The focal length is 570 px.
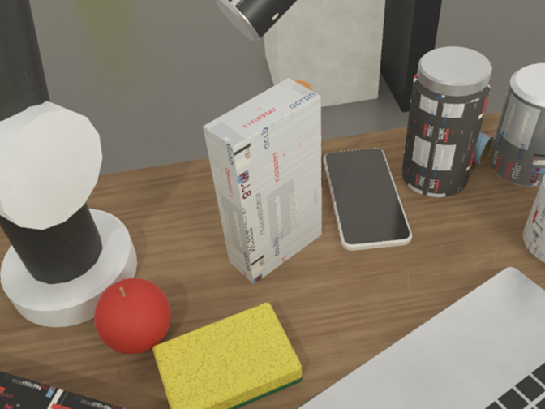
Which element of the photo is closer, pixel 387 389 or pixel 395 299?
pixel 387 389

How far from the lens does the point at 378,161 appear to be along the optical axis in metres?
0.649

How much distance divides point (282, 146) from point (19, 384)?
0.932 ft

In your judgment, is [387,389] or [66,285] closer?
[387,389]

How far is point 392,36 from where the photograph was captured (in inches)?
87.25

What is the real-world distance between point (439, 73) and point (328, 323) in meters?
0.248

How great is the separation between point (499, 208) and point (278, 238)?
23.9 centimetres

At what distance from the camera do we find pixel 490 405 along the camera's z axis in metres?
0.441

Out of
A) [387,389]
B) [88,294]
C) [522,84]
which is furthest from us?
[522,84]

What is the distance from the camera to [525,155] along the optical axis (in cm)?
58.6

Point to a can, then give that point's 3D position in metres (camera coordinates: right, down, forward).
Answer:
(538,121), at (0.254, -0.080, 0.553)

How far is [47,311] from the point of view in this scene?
0.506m

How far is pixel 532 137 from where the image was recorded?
0.568 meters

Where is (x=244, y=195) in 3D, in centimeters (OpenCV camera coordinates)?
(-2.3, -0.7, 46.6)

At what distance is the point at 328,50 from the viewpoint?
6.987 ft

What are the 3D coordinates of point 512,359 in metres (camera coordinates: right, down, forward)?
(0.194, 0.125, 0.468)

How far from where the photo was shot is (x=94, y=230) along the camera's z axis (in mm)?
529

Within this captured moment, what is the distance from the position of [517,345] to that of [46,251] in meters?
0.407

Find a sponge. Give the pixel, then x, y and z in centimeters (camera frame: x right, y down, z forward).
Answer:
(228, 362), at (-3.7, 13.0, 46.6)

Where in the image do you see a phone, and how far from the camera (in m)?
(366, 200), 0.608 m
